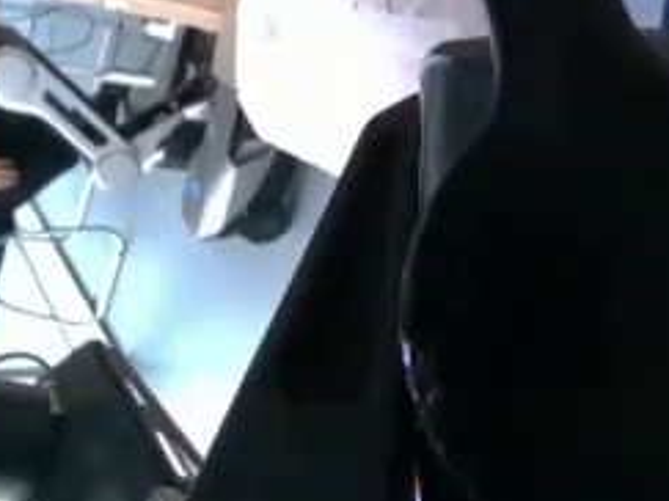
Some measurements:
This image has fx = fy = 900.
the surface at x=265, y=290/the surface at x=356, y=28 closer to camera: the surface at x=356, y=28
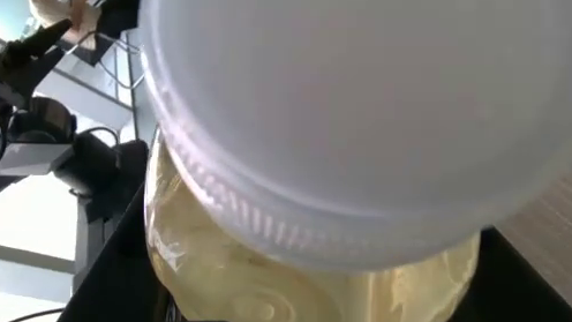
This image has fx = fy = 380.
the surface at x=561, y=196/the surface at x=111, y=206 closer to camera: the surface at x=561, y=196
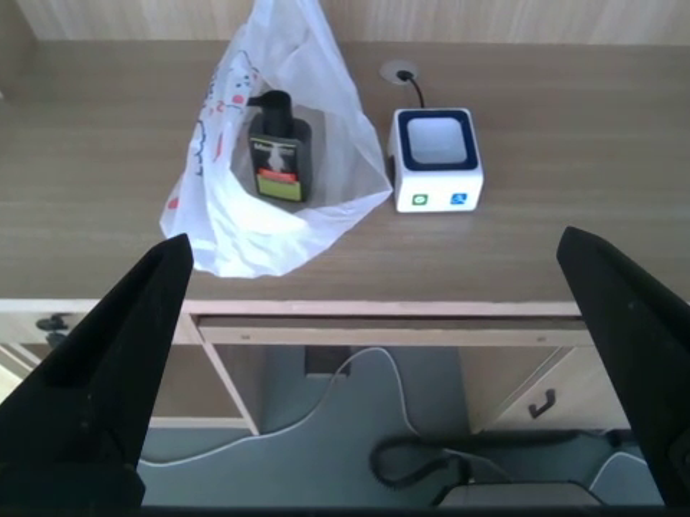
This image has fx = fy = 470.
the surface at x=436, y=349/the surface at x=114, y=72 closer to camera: the surface at x=114, y=72
